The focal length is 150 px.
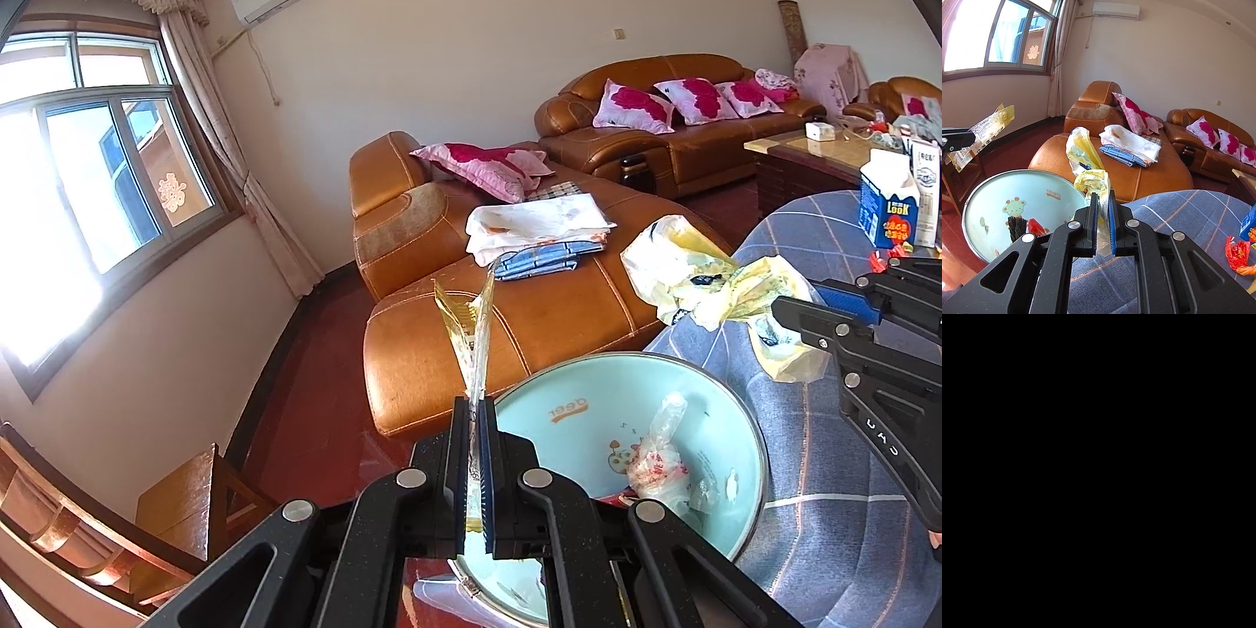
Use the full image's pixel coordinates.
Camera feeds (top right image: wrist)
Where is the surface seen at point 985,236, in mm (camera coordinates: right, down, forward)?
(-215, 149, 188)

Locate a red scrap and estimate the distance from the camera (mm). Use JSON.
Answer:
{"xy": [1036, 227], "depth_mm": 322}

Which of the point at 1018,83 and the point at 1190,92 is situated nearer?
the point at 1018,83

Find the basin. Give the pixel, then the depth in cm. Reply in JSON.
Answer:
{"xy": [981, 191], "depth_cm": 20.9}

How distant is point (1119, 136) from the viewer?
0.97 metres

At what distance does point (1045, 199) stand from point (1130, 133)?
91.5 centimetres

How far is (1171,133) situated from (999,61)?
2.26 meters

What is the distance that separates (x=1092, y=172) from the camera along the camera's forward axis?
13.5 centimetres

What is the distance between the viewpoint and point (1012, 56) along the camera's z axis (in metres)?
1.30

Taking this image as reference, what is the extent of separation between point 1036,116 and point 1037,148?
0.74 metres

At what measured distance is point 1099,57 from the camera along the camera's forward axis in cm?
214.2

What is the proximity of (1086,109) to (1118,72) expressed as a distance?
1523 millimetres

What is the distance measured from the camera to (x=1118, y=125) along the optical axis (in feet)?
3.57

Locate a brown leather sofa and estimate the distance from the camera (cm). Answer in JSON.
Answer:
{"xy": [1126, 169], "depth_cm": 79.7}

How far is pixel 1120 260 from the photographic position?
14.0cm

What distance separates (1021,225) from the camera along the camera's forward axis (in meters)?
0.29

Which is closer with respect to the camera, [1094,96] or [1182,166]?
[1182,166]

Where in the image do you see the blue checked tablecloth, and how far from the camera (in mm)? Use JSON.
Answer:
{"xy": [1187, 217], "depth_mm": 215}

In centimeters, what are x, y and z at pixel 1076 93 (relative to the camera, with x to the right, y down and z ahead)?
(-39.4, -112.3, 247.3)

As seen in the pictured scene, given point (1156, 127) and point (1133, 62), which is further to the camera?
point (1133, 62)

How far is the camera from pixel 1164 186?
72.7 cm
